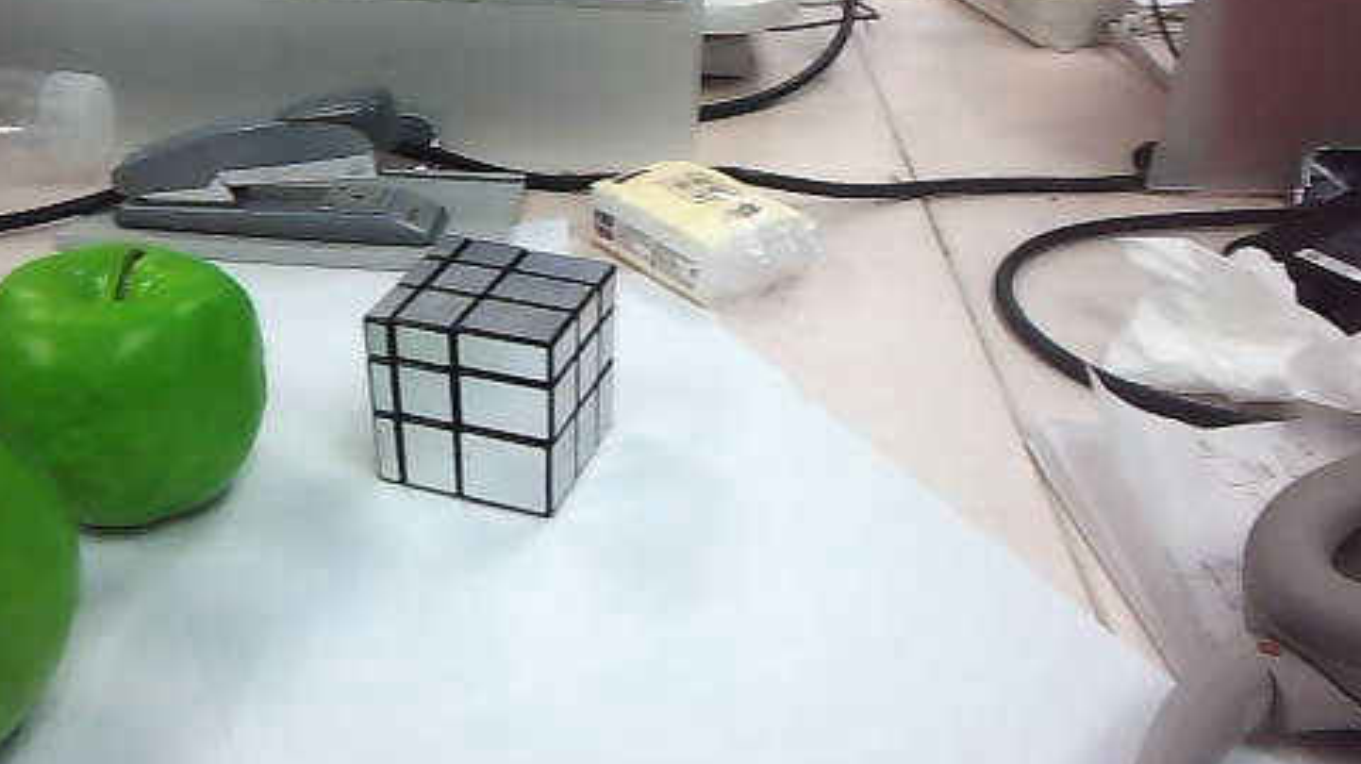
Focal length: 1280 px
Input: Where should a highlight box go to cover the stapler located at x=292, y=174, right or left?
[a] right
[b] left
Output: [b] left
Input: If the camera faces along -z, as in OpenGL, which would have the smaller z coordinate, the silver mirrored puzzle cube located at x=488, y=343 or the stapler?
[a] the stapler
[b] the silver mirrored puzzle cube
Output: [a] the stapler
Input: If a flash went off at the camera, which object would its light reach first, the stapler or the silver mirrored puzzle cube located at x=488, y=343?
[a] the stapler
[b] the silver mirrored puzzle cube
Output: [b] the silver mirrored puzzle cube
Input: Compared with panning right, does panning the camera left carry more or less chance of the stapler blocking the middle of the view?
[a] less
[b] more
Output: [b] more
